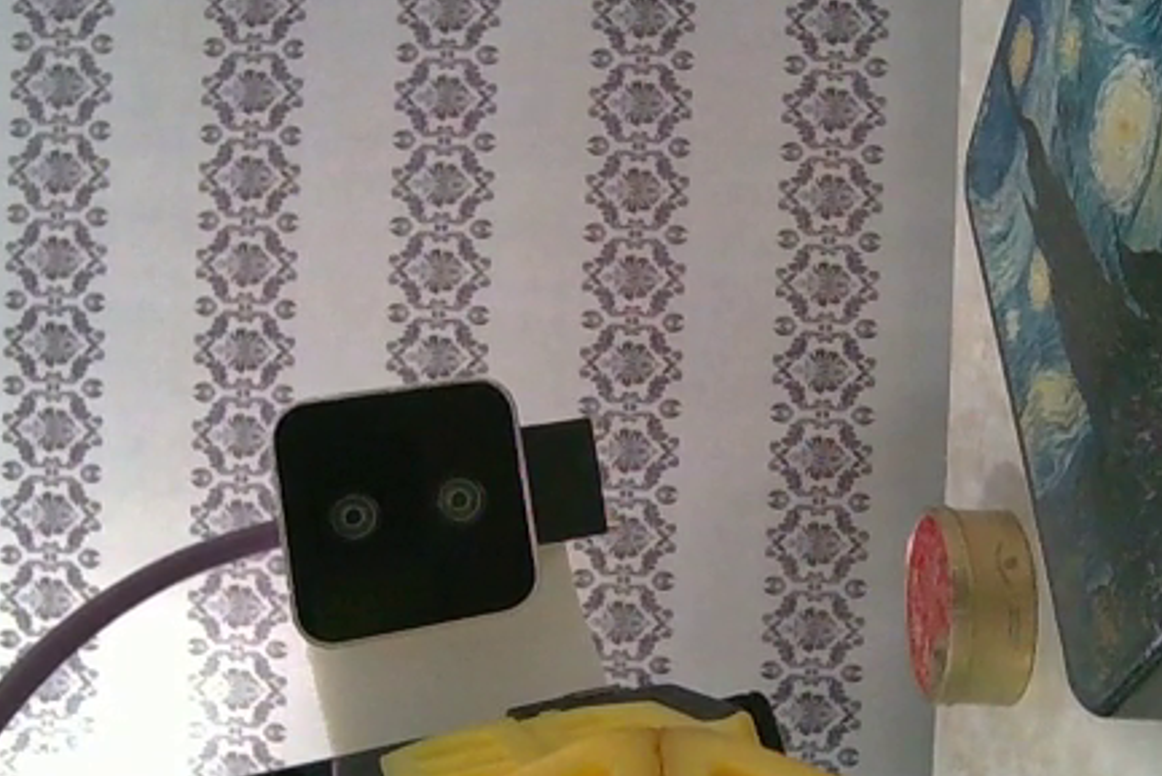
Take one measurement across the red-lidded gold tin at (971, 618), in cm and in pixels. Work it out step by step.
Physical span ≈ 9.2 cm
Opposite edges: (971, 511), (971, 704)
Span in pixels = 704 - 511 = 193 px
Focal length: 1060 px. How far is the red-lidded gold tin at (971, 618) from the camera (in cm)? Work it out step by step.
Distance from the camera = focal length · physical span / span in pixels = 1060 · 9.2 / 193 = 50.5 cm
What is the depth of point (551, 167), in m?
0.73
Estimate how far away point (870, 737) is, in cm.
73.0
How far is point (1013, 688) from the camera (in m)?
0.50
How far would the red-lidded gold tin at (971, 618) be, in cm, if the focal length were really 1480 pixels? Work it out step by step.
Distance from the camera = focal length · physical span / span in pixels = 1480 · 9.2 / 193 = 70.5 cm
